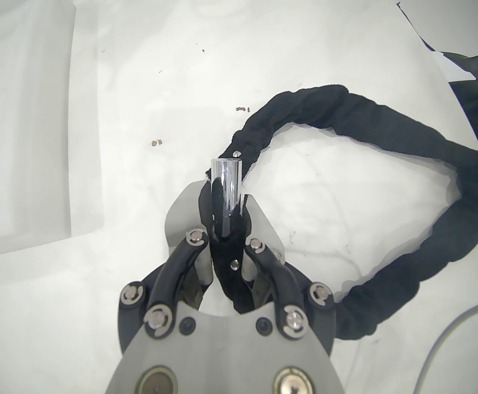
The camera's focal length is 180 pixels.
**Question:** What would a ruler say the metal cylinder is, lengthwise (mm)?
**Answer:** about 51 mm

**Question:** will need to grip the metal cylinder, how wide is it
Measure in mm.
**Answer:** about 19 mm

